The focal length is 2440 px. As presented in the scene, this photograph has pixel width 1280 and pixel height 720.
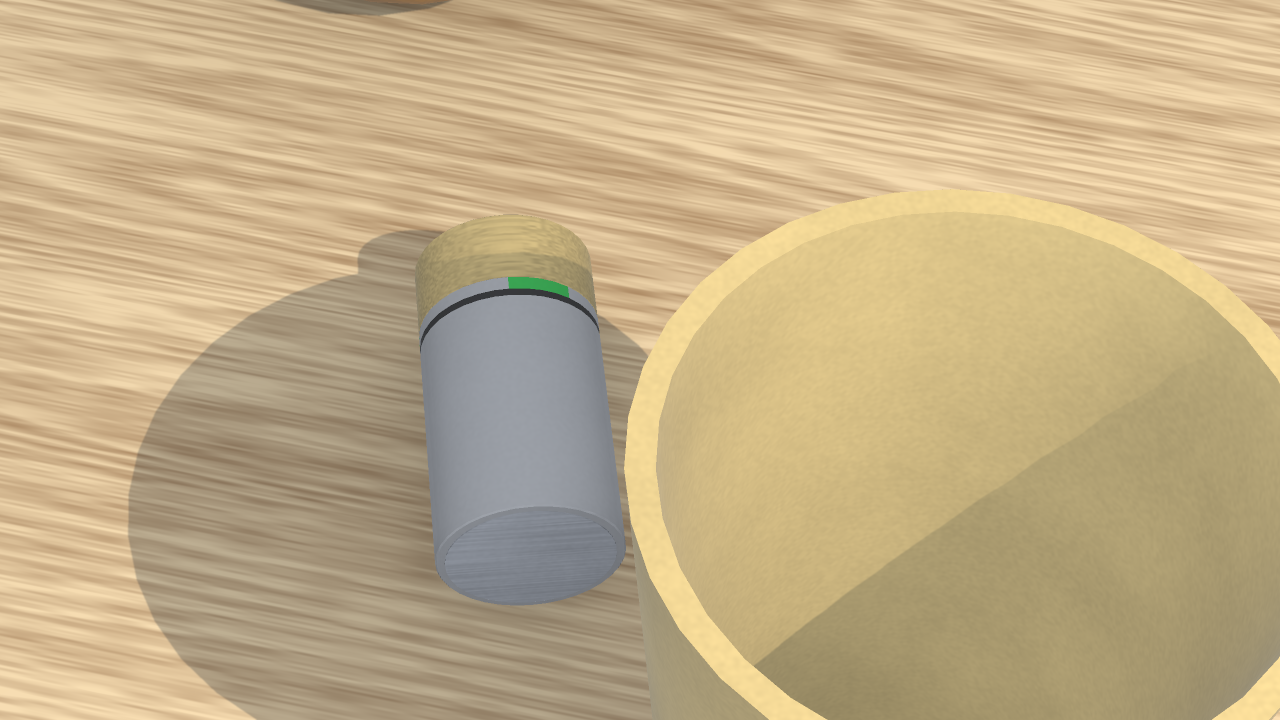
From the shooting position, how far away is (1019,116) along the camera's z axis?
39.9cm

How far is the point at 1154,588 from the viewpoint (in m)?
0.270

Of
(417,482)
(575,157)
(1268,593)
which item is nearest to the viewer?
(1268,593)

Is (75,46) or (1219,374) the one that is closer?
(1219,374)

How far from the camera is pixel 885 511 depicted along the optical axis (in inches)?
11.31

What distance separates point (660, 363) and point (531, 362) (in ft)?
0.319

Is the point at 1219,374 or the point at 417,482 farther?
the point at 417,482

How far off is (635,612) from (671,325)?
108 mm

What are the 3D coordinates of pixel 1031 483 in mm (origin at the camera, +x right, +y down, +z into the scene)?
(45, 14, 278)

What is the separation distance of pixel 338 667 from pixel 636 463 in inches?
4.55

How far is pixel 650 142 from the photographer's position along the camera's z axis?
1.286 ft

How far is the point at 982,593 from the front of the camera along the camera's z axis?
0.969ft

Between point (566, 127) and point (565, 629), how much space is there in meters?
0.093

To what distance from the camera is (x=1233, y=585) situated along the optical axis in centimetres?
25.2

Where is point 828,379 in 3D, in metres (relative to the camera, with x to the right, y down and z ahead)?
(0.021, 0.002, 0.266)

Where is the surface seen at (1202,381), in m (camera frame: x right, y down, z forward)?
(0.058, 0.002, 0.251)

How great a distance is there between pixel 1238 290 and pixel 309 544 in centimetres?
14.9

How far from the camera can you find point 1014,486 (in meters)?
0.280

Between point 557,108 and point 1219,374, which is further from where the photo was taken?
point 557,108

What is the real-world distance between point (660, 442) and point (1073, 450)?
5.8 centimetres

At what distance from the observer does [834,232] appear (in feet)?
0.815

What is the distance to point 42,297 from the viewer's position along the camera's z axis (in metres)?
0.369

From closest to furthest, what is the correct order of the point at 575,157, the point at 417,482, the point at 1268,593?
1. the point at 1268,593
2. the point at 417,482
3. the point at 575,157
